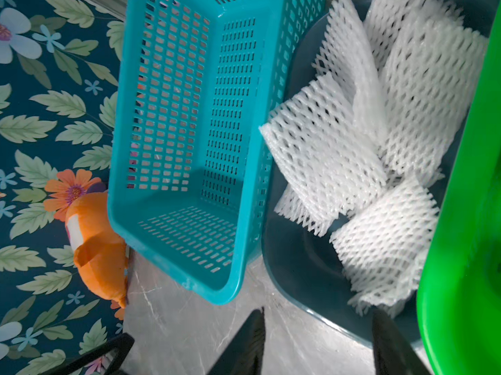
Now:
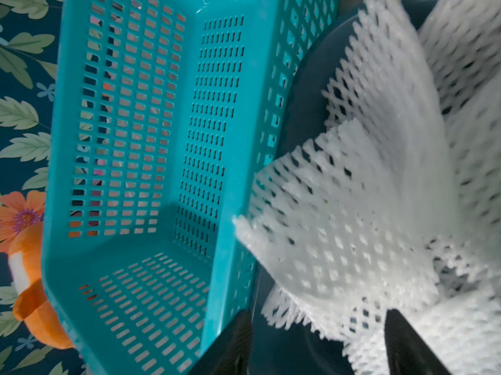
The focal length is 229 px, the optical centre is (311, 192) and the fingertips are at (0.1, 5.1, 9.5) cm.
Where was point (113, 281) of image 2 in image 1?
[160, 220]
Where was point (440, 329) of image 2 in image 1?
[386, 207]
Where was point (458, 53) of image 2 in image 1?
[385, 32]
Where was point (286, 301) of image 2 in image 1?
[290, 201]
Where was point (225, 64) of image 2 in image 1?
[241, 55]
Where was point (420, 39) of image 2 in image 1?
[364, 24]
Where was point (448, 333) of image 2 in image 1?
[391, 209]
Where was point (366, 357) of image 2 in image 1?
[344, 242]
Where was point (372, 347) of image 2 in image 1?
[347, 233]
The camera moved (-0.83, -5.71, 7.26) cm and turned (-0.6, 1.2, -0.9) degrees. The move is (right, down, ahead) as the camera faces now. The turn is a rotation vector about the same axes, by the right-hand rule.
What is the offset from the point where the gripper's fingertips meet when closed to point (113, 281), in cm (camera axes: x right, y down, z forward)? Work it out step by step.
Match in image 1: (160, 220)
Lens distortion: small
With the camera's turn undone = (160, 220) rotated by (0.6, -1.2, 0.9) degrees = (153, 216)
Disparity in y = 216 - 281 = -65 px
Pixels from centre = 216 - 192 = 24 px
Depth = (focal length * move down - pixels from centre * move ahead) / disparity = (229 * (-5.71) - 24 * 7.26) / (-65) = (-1307.59 - 174.24) / (-65) = -1481.83 / (-65) = 22.8 cm
Right of the camera ≈ -19.8 cm
Down from the camera ≈ 8.4 cm
From the fingertips = (right, down, depth) - fingertips = (-19.8, 8.4, 22.8) - (0.1, 5.1, 9.5) = (-19.9, 3.3, 13.3) cm
Between the fingers? no
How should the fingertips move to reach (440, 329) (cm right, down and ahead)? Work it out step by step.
Match in image 1: (386, 207)
Lens distortion: small
With the camera's turn undone = (386, 207) rotated by (0.6, -1.2, 0.9) degrees = (380, 206)
Disparity in y = 206 - 329 = -123 px
Pixels from centre = 206 - 192 = 14 px
Depth = (focal length * move down - pixels from centre * move ahead) / disparity = (229 * (-5.71) - 14 * 7.26) / (-123) = (-1307.59 - 101.64) / (-123) = -1409.23 / (-123) = 11.5 cm
Right of the camera ≈ 6.5 cm
Down from the camera ≈ 6.5 cm
From the fingertips = (right, down, depth) - fingertips = (6.5, 6.5, 11.5) - (0.1, 5.1, 9.5) = (6.4, 1.4, 2.0) cm
Between the fingers? no
